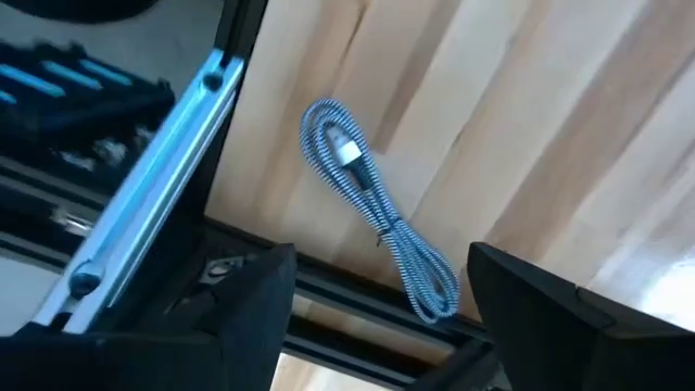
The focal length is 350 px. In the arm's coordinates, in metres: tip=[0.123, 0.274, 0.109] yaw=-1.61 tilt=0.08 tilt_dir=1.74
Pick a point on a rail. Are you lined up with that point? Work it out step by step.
Rail: at (163, 163)
Going straight down, the gripper lands at: (386, 156)
Offset right in the image: about -0.116 m
Offset up in the image: about 0.006 m
Image right, in the arm's axes = (cos(yaw), sin(yaw)) = (cos(-1.61), sin(-1.61)) = (-0.039, -0.999)
Image up, in the arm's axes = (-sin(yaw), cos(yaw)) = (0.999, -0.039)
Move = offset right * image right + offset up * image up = -0.116 * (-0.039, -0.999) + 0.006 * (0.999, -0.039) = (0.011, 0.116) m
Target = tip + move = (0.123, 0.274) + (0.011, 0.116) = (0.134, 0.390) m
Distance to move = sqrt(0.011^2 + 0.116^2) = 0.117 m
Lined up (within 0.02 m)? 0.117 >= 0.02, so no
